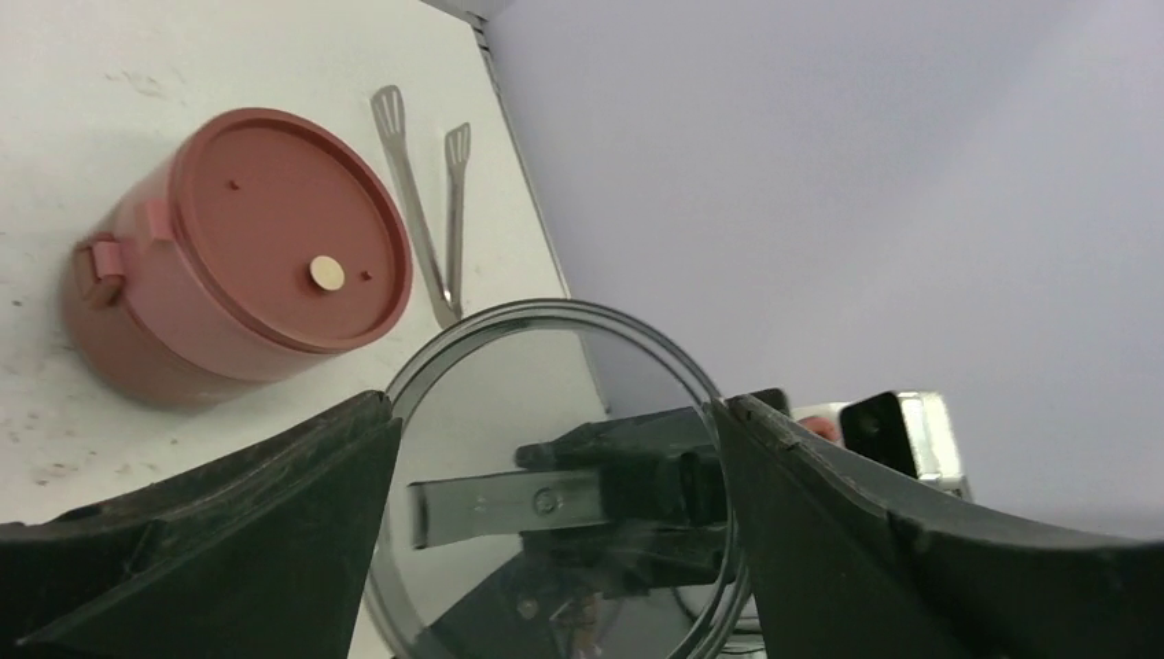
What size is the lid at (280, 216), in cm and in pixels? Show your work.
Physical span ≈ 13.9 cm
Edge pixels: (210, 123), (372, 339)
Span in the image = sqrt((372 - 210)^2 + (339 - 123)^2) = 270 px
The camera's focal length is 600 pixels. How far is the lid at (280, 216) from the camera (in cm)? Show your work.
Distance from the camera = focal length * physical span / span in the image = 600 * 13.9 / 270 = 30.9 cm
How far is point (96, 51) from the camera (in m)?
0.429
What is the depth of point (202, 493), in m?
0.082
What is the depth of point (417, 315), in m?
0.627
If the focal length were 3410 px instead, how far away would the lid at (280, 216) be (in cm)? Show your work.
Distance from the camera = focal length * physical span / span in the image = 3410 * 13.9 / 270 = 175.6 cm
